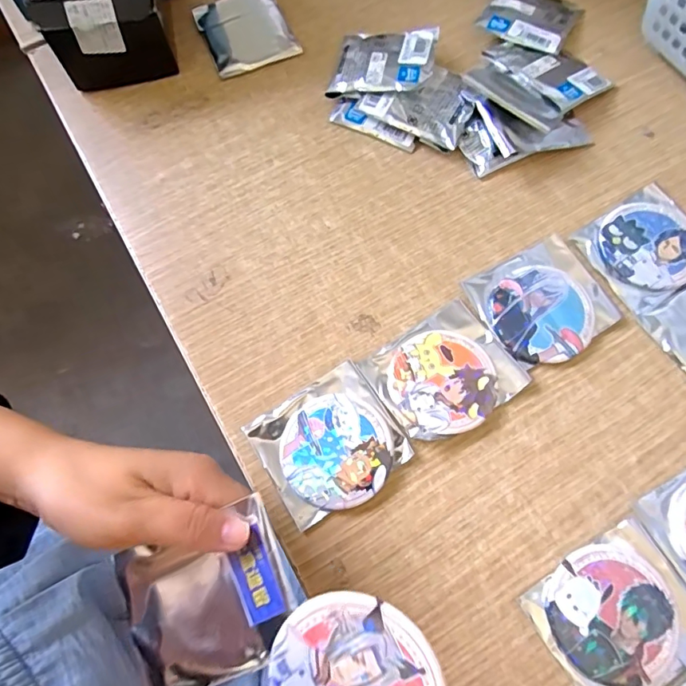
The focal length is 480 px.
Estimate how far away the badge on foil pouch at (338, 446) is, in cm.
27.9
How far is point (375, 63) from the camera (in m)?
0.358
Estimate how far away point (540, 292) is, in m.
0.302
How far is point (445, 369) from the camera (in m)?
0.288
